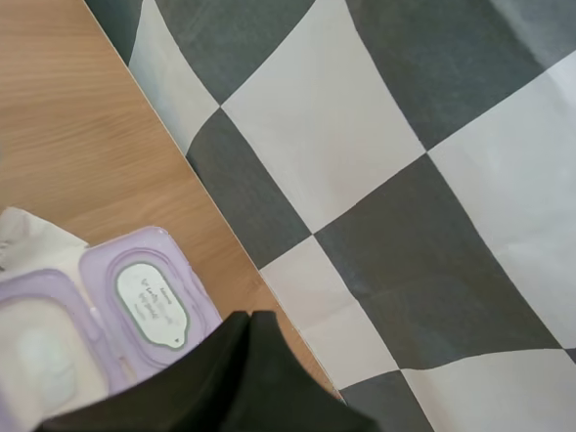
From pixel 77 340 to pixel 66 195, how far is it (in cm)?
15.7

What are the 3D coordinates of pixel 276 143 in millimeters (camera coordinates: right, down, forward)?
(-11, -69, 362)

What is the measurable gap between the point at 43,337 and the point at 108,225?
0.470 ft

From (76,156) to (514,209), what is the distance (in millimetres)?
360

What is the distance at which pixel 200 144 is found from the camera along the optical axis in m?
0.41

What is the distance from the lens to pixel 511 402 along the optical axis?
0.926 ft

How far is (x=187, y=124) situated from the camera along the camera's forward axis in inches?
16.18

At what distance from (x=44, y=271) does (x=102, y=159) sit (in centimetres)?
16.4

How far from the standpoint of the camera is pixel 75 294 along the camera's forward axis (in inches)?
9.26

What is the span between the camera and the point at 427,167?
0.26 m

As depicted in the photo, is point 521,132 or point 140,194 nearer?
point 521,132

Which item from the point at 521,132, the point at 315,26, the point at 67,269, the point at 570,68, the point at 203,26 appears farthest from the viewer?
the point at 203,26

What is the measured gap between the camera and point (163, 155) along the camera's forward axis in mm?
409

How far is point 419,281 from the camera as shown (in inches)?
11.93

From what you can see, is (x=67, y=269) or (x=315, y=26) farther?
(x=315, y=26)

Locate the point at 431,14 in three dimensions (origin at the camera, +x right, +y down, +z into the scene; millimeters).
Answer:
(88, -124, 232)

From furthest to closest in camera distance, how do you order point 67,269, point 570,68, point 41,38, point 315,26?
point 41,38, point 315,26, point 67,269, point 570,68

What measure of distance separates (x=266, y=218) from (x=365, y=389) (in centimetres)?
20.6

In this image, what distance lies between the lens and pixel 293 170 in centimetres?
36.0

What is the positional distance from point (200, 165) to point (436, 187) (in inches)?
10.02

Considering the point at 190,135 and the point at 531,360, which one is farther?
the point at 190,135

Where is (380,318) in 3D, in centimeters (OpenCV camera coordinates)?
(8.7, 9.6, 35.1)

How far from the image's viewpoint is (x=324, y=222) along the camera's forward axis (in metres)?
0.36
